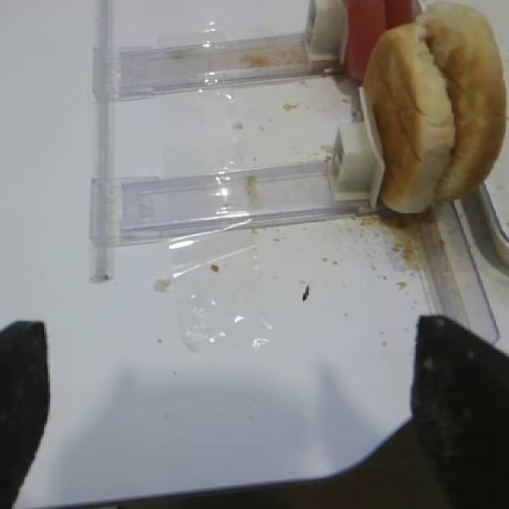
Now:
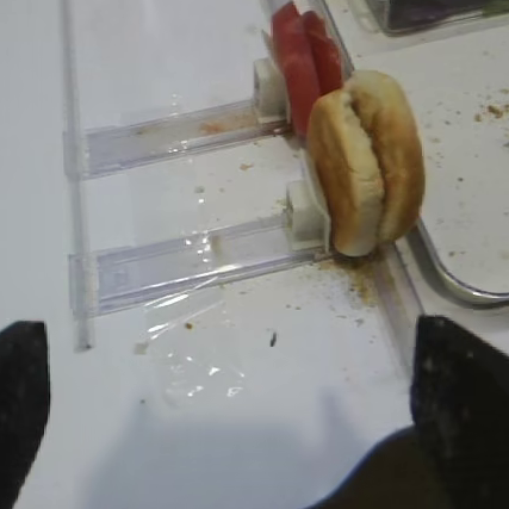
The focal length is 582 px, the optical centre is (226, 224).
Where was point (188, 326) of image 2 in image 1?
[215, 268]
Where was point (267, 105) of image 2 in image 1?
[320, 40]
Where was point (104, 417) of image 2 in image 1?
[116, 354]
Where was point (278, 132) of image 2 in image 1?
[328, 73]
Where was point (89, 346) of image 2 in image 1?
[107, 277]
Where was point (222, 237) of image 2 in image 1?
[257, 179]
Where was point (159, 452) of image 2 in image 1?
[172, 396]
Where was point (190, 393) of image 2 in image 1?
[211, 339]
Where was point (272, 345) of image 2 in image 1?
[304, 298]
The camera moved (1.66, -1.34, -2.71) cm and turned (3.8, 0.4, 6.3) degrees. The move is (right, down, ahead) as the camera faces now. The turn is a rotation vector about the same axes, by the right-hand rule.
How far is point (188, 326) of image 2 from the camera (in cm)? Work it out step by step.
Match in image 1: (215, 268)
Lens distortion: small
Without the rotation = (215, 268) rotated by (-3.8, -0.4, -6.3) degrees = (218, 308)
Shift in x = 218 - 188 = 30 px
Pixels from centre = 218 - 226 = -8 px
Depth = (focal length × move right - pixels from centre × move ahead) / shift = (582 × 1.66 - (-8) × (-2.71)) / 30 = (966.12 - 21.68) / 30 = 944.44 / 30 = 31.5 cm
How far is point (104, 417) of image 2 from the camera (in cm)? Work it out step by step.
Match in image 1: (116, 354)
Lens distortion: small
Without the rotation = (116, 354) rotated by (-3.8, -0.4, -6.3) degrees = (127, 407)
Shift in x = 127 - 104 = 23 px
Pixels from centre = 127 - 226 = -99 px
Depth = (focal length × move right - pixels from centre × move ahead) / shift = (582 × 1.66 - (-99) × (-2.71)) / 23 = (966.12 - 268.29) / 23 = 697.83 / 23 = 30.3 cm
